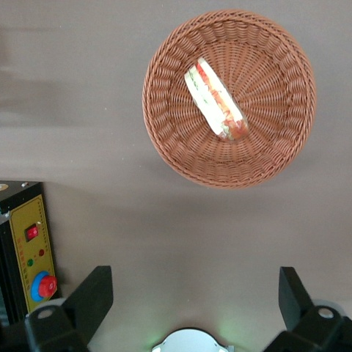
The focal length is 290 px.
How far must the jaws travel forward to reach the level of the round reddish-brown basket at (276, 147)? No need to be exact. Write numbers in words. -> thirty-eight centimetres
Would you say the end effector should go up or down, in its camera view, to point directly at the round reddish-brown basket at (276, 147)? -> up
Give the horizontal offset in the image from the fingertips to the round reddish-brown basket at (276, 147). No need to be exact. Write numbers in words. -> right: twelve centimetres
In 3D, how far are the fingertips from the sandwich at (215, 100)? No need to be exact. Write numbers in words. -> thirty-two centimetres
